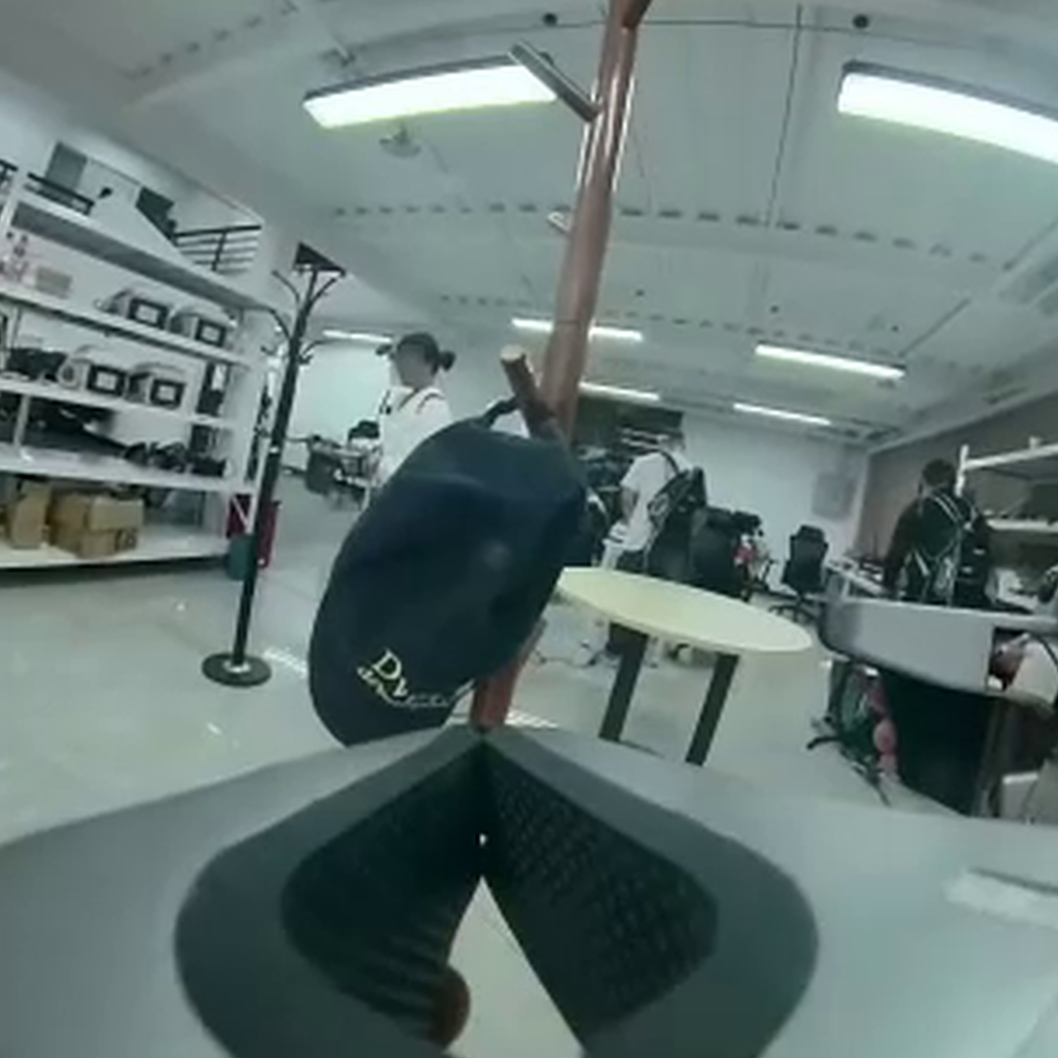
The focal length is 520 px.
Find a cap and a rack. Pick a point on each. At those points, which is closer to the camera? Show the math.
Cap: pixel (429, 589), depth ≈ 28.7 cm
Rack: pixel (589, 182), depth ≈ 39.3 cm
Compare the depths: 28.7 < 39.3
Closer: cap
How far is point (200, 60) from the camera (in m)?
2.074
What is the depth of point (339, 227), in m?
4.224
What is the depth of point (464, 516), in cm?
27.7
